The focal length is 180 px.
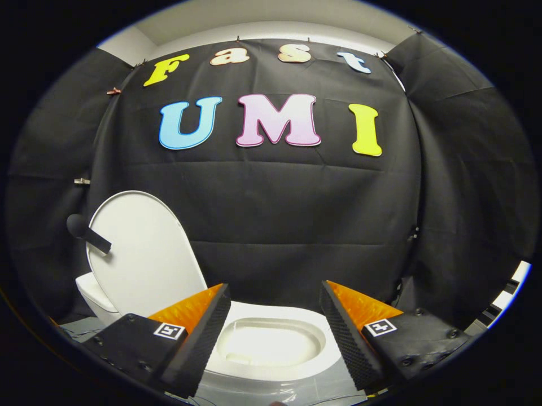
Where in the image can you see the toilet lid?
(141, 254)

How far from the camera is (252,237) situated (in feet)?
2.523

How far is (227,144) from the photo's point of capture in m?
0.761

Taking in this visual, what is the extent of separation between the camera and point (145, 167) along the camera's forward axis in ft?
2.467

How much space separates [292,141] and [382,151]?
44.8 cm

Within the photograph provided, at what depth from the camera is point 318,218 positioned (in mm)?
768

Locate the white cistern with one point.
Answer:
(93, 293)

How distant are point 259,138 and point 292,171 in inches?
8.75

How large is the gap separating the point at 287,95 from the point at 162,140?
0.652 m

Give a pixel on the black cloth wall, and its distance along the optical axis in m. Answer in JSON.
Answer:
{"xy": [276, 225], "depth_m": 0.769}

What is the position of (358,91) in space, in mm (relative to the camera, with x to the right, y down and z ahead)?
(458, -695, 736)

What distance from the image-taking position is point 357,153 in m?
0.755

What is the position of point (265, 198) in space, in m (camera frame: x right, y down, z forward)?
(-0.025, -0.023, 0.767)

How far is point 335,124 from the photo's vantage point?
748mm

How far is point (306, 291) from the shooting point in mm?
779

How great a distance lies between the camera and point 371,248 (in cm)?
76.9

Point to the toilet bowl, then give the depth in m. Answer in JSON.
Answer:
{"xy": [271, 344], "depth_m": 0.378}

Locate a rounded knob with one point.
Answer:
(82,228)

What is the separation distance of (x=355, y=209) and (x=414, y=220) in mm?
383

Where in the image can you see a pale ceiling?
(259, 22)
